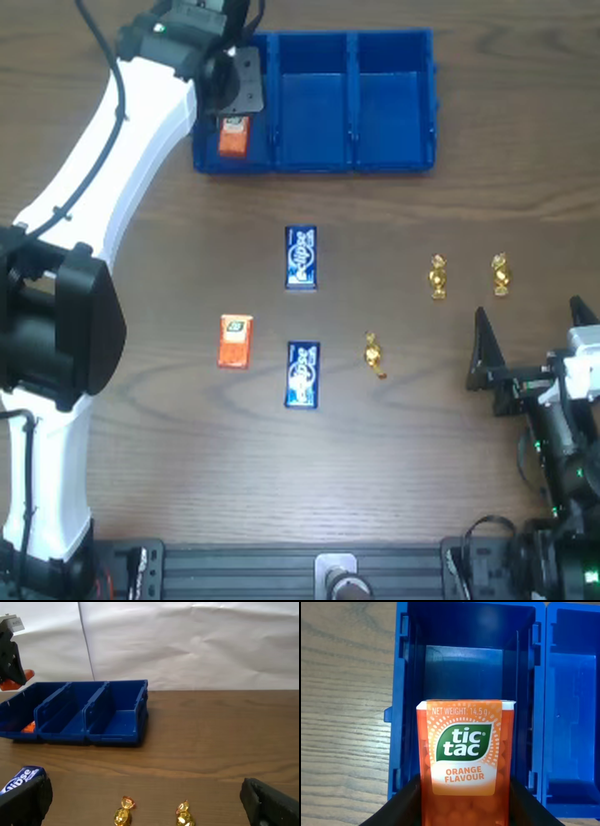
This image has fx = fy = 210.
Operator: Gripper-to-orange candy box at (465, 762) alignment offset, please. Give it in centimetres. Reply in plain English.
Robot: Translate 0.2 centimetres right and 2.2 centimetres up.
